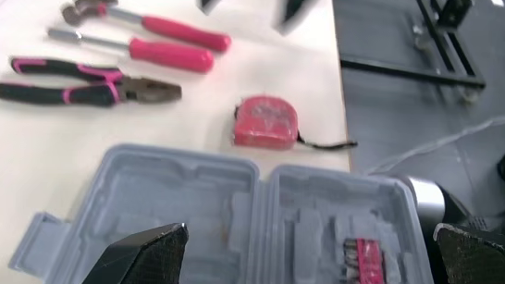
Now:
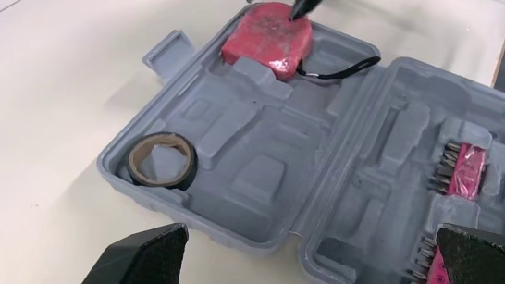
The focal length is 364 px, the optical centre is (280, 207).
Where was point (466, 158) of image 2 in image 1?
[365, 255]
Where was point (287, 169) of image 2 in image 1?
out of view
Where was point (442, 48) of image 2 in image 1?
[306, 135]
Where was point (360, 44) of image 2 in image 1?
[236, 162]
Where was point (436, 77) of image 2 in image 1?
[314, 176]
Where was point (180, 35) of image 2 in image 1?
[46, 217]
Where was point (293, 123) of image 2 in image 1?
[200, 269]
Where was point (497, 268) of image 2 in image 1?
on the gripper
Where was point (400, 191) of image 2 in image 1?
out of view
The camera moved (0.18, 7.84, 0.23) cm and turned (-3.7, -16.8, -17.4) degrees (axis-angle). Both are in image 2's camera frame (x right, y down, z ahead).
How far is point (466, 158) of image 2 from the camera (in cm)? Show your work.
In image 1: (365, 255)
Lens distortion: small
Corrected for the turn = (365, 255) rotated by (3.7, 16.8, 17.4) degrees = (469, 278)
Parallax in y = 278 - 158 = 120 px
Pixels from centre = 278 - 207 = 71 px
Depth = (focal length * move down - pixels from centre * move ahead) / parallax = (364 * 7.84 - 71 * 0.23) / 120 = (2853.76 - 16.33) / 120 = 2837.43 / 120 = 23.6 cm
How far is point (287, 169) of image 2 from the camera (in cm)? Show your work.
In image 1: out of view, so can't triangulate
Depth ~ 23.3 cm
